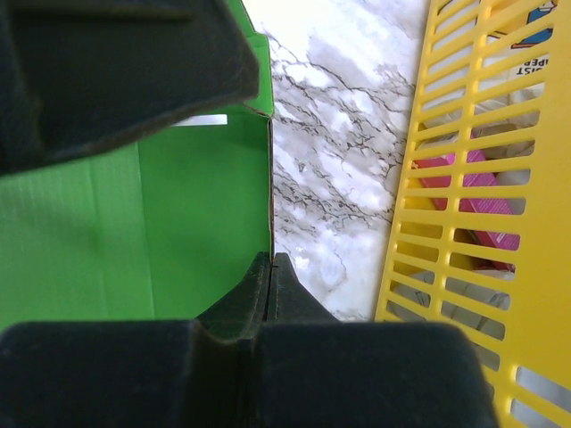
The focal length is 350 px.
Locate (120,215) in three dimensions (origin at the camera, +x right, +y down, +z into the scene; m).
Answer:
(-0.081, 0.000, 0.170)

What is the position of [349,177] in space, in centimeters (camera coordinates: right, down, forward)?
(4.5, -2.8, 25.7)

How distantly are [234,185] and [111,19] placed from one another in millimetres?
94

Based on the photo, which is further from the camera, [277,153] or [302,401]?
[277,153]

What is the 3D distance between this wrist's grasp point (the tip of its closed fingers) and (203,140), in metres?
0.06

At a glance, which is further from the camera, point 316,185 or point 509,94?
point 316,185

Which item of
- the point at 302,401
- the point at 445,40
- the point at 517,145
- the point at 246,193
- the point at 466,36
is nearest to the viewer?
the point at 302,401

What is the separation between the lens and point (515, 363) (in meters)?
0.16

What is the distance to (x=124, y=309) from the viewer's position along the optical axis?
0.583 ft

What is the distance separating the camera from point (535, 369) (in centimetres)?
15.0

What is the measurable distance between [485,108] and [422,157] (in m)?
0.05

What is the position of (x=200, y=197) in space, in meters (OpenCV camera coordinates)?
(-0.040, -0.008, 0.159)

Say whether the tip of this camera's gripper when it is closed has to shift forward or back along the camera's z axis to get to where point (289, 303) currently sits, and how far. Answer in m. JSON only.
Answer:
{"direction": "back", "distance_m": 0.057}

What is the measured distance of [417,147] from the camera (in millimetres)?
258

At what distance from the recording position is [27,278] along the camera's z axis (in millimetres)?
159

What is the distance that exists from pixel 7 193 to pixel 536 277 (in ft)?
0.78

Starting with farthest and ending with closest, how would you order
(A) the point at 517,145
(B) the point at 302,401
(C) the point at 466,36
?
(C) the point at 466,36 → (A) the point at 517,145 → (B) the point at 302,401

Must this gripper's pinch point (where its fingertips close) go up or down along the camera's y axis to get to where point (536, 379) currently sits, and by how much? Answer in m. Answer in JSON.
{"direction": "down", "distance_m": 0.052}

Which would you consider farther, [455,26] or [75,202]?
[455,26]

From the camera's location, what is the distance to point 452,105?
225 mm

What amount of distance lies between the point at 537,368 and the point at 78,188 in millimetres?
220

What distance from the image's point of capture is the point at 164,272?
174mm

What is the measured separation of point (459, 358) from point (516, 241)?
17.7 centimetres

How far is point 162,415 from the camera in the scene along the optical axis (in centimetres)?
3.1

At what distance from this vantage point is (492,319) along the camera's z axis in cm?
17.3

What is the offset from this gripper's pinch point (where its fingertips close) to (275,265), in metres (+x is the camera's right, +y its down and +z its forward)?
(0.001, -0.001, -0.020)

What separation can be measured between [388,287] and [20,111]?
0.24 m
